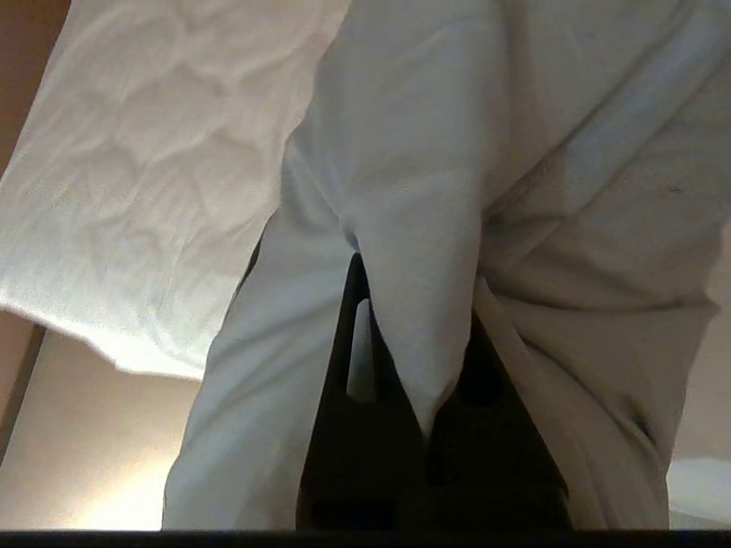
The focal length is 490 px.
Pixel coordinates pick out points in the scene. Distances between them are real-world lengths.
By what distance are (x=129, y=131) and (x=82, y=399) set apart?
1.333 metres

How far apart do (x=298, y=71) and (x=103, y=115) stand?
1.508 ft

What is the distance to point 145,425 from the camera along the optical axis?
159.6cm

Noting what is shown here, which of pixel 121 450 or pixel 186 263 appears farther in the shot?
pixel 121 450

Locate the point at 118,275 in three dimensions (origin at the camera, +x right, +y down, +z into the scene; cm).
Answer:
(-38.4, 0.2, 75.7)

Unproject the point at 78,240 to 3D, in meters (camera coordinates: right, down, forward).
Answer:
(-0.495, -0.058, 0.837)

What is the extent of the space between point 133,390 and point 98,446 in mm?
243

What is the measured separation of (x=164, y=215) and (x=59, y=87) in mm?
543

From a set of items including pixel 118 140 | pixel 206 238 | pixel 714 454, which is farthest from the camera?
pixel 118 140

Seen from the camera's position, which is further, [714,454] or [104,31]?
[104,31]

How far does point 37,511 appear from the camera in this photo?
5.844 feet

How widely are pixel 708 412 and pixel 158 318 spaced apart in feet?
2.131

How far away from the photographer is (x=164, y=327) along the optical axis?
695 millimetres

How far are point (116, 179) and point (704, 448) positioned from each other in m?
0.878

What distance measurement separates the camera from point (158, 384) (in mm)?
1611

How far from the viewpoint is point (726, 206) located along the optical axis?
0.383m

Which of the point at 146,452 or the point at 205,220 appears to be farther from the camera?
the point at 146,452

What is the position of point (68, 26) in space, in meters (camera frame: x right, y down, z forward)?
(-0.655, -0.546, 1.071)

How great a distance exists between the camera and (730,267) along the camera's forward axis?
1.253ft

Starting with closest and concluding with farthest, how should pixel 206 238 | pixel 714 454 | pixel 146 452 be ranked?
pixel 714 454, pixel 206 238, pixel 146 452

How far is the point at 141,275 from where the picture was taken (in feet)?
2.398

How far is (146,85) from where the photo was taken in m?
0.871

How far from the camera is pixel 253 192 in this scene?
660mm
